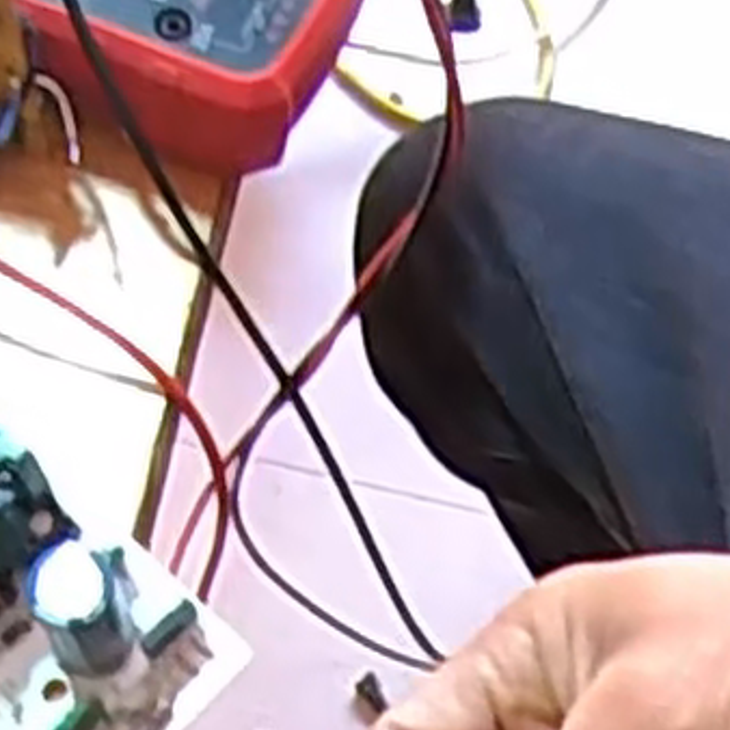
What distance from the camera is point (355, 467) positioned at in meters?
0.94

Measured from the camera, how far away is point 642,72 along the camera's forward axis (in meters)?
1.51

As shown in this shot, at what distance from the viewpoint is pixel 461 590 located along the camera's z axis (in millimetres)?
930

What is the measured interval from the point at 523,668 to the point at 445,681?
0.055ft

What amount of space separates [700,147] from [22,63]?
11.73 inches

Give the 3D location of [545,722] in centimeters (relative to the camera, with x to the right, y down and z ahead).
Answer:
(3.8, 7.5, 33.2)

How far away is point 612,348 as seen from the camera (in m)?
0.55

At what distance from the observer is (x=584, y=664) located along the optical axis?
1.058 feet

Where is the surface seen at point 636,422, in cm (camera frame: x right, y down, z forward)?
(9.2, 2.0, 54.2)

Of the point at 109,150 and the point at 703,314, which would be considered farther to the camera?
the point at 703,314

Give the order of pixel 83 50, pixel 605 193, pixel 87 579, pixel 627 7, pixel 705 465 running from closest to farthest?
pixel 87 579 → pixel 83 50 → pixel 705 465 → pixel 605 193 → pixel 627 7

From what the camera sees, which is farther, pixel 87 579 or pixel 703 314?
pixel 703 314

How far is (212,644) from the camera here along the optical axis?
340 mm

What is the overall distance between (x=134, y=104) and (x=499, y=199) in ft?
0.77

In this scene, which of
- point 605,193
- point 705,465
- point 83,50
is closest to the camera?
point 83,50

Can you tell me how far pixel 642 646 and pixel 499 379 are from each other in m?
0.27

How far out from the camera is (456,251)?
0.59 m

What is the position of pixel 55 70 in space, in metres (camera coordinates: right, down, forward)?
(-0.075, -0.072, 0.377)

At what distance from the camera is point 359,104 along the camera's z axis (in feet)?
3.48

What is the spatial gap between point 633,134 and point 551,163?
34mm

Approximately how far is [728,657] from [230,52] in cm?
18.1

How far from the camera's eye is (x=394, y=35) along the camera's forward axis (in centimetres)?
103.8

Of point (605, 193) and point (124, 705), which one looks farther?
point (605, 193)
